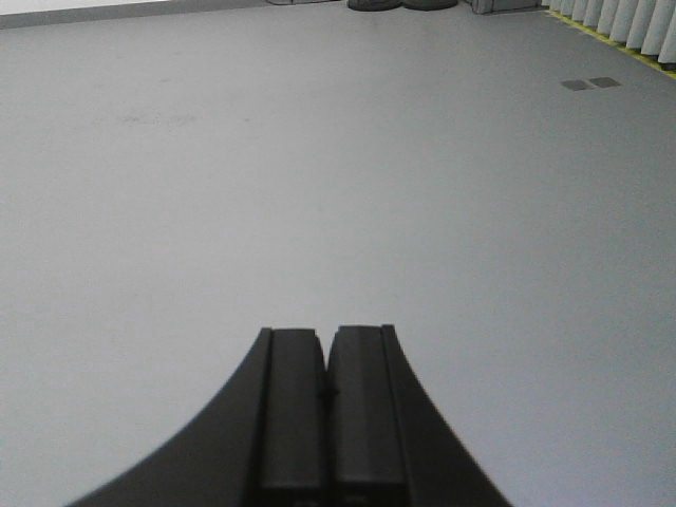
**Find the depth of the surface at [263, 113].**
220.5 centimeters

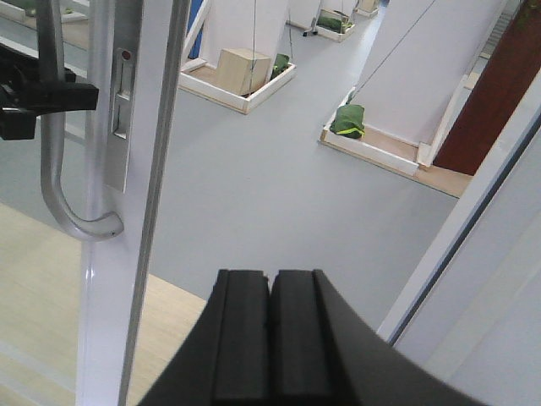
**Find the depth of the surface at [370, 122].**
286.8 centimeters

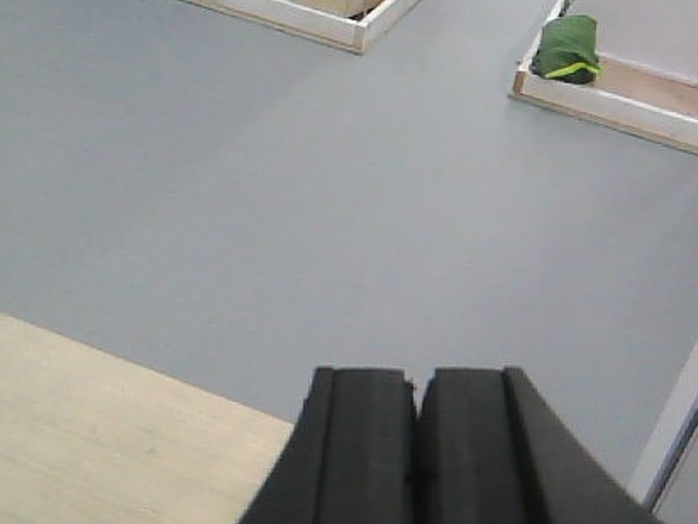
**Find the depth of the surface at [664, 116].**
239.4 centimeters

